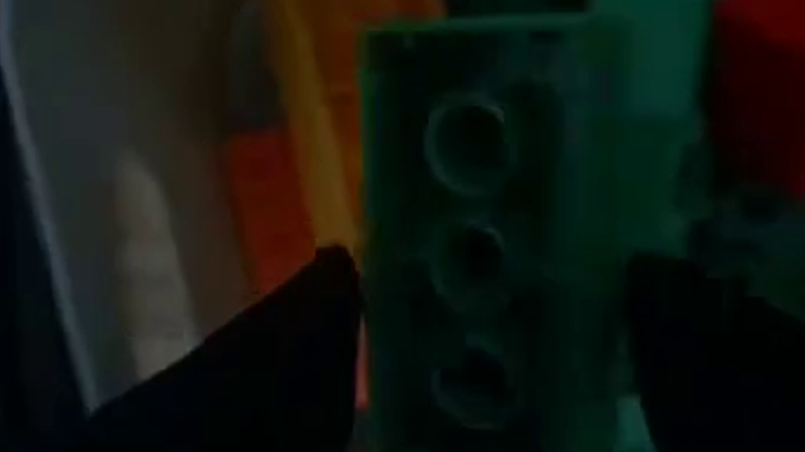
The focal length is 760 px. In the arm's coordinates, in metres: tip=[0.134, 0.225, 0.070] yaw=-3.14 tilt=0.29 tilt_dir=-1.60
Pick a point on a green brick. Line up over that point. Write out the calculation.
Green brick: at (493, 92)
Spot straight below the gripper: (503, 292)
Error right in the image ≈ -0.004 m
Error up in the image ≈ 0.028 m
Image right, in the arm's axes = (cos(yaw), sin(yaw)) = (cos(-3.14), sin(-3.14)) = (-1.000, -0.002)
Image up, in the arm's axes = (-sin(yaw), cos(yaw)) = (0.002, -1.000)
Move = error right × image right + error up × image up = -0.004 × (-1.000, -0.002) + 0.028 × (0.002, -1.000) = (0.004, -0.028) m
Target = tip + move = (0.134, 0.225) + (0.004, -0.028) = (0.138, 0.197) m
Length of the move = √(0.004² + (-0.028)²) = 0.028 m
Lined up to begin with (within 0.02 m)? 0.028 ≥ 0.02, so no
